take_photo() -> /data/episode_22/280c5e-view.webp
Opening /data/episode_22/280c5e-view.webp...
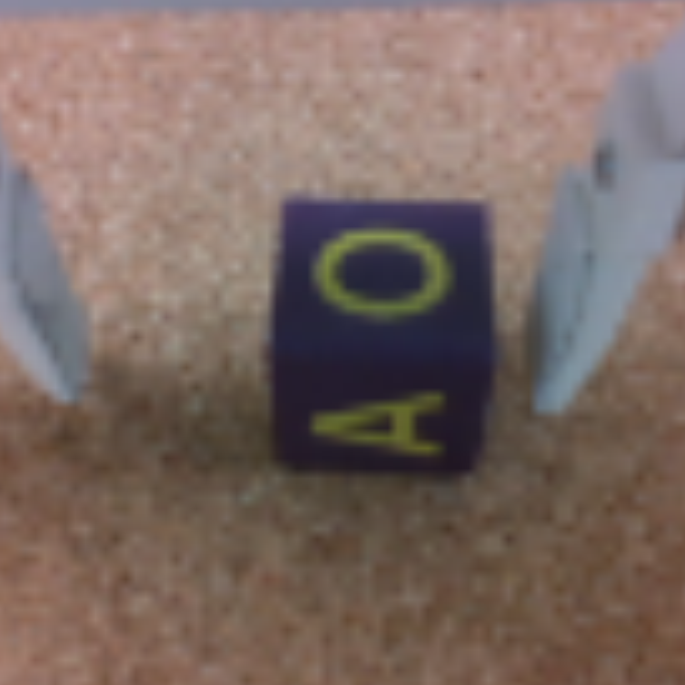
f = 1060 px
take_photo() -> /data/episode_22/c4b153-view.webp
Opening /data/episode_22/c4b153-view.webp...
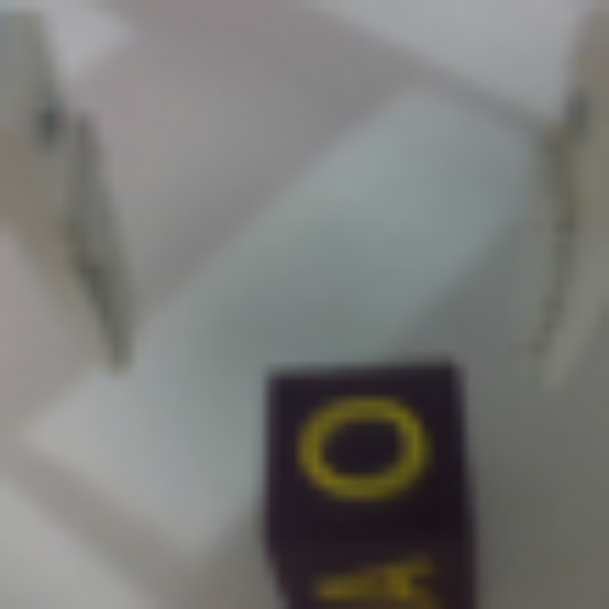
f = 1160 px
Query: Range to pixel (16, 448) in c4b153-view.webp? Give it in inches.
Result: ~8.8 inches.
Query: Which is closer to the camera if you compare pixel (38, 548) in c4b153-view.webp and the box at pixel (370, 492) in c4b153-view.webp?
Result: The box at pixel (370, 492) in c4b153-view.webp.
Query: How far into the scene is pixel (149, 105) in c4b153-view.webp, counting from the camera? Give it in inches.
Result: ~10.9 inches.
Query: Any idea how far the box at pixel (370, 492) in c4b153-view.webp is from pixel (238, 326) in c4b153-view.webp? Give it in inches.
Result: ~2.8 inches.
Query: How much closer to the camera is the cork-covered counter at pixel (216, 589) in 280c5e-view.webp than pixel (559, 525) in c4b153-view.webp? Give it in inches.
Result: 1.4 inches.
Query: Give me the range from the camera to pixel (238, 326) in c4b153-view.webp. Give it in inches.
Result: ~9.2 inches.
